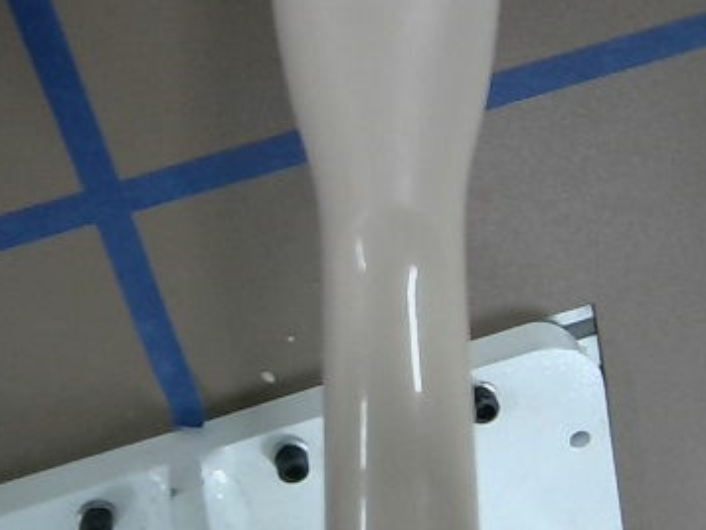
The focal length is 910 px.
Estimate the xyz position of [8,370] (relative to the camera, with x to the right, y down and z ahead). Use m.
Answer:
(-0.098, 0.030, 0.261)

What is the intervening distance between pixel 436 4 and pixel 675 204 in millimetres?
174

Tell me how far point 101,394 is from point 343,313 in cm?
16.0

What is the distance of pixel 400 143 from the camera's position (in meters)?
0.13

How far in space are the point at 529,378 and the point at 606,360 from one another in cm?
3.5

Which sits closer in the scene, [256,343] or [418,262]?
[418,262]

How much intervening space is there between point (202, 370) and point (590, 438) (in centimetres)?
12.6

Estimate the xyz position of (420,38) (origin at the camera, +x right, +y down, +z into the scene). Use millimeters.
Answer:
(10, -32, 128)

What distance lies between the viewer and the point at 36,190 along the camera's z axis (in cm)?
23.7

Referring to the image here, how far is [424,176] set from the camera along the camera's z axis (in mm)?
130

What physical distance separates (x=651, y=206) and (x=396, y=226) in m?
0.17

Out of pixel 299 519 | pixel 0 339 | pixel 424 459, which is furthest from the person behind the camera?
pixel 299 519

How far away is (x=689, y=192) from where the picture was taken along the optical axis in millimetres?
278

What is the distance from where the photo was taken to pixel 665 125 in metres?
0.27

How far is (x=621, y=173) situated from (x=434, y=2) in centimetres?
15.7

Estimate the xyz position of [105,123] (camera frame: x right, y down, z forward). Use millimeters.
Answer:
(-64, -36, 232)

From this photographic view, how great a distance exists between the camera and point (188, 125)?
23.6cm

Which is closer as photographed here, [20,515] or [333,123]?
[333,123]

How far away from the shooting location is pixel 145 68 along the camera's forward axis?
8.92 inches

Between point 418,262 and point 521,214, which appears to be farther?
point 521,214

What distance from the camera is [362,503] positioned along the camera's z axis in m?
0.13

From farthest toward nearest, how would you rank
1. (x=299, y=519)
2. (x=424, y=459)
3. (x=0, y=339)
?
(x=299, y=519) → (x=0, y=339) → (x=424, y=459)

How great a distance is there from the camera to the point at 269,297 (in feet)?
0.87
